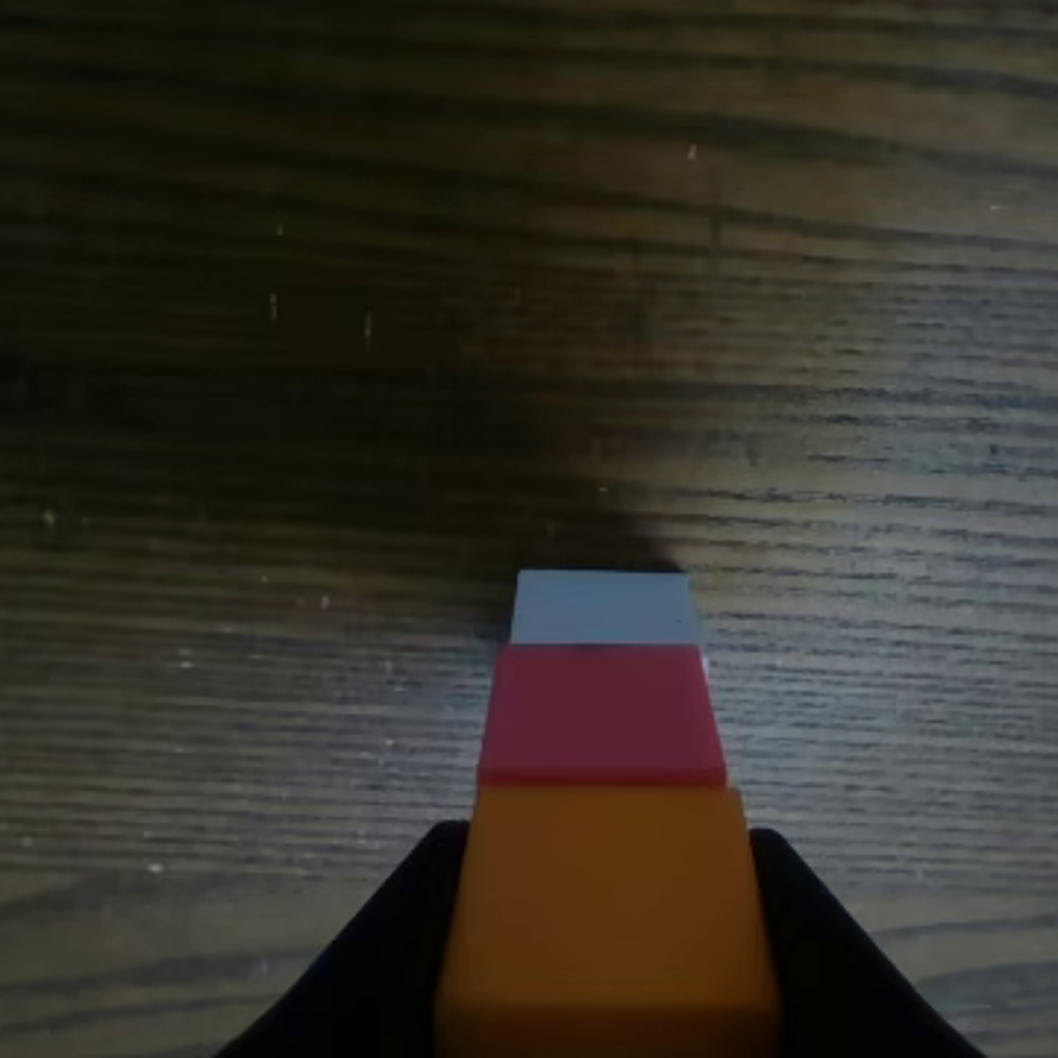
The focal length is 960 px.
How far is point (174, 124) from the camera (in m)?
0.122
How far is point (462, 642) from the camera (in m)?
0.149
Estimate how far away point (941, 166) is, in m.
0.126
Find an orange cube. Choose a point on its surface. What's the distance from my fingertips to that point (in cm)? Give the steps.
Where the fingertips would meet: at (595, 883), depth ≈ 9.6 cm
Orange cube: at (609, 950), depth ≈ 7.3 cm
Forward = object depth − fingertip depth = 7.3 − 9.6 = -2.3 cm
Right of the fingertips ≈ 0.1 cm
Down from the fingertips ≈ -0.3 cm
Straight-line distance = √(forward² + right² + down²) = √((-2.3)² + 0.1² + (-0.3)²) = 2.3 cm
